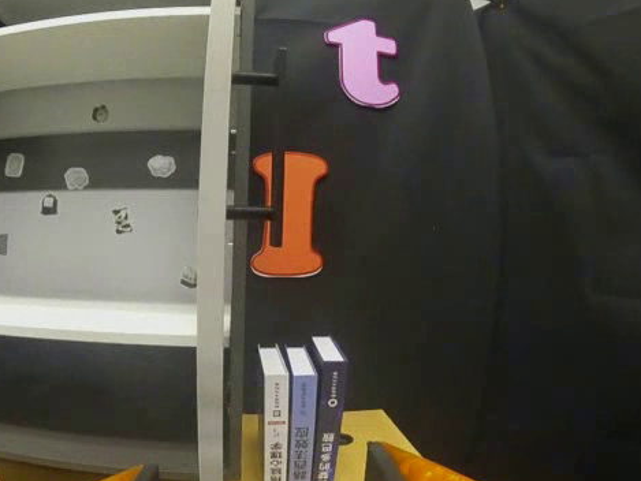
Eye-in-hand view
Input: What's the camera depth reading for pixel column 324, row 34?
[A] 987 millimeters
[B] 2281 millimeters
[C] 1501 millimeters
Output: [A]
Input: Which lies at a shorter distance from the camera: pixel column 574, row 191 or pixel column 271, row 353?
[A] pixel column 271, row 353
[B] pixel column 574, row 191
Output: [A]
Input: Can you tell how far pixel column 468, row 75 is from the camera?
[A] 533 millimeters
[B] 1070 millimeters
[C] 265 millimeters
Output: [B]
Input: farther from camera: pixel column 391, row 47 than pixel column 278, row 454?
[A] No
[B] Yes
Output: [B]
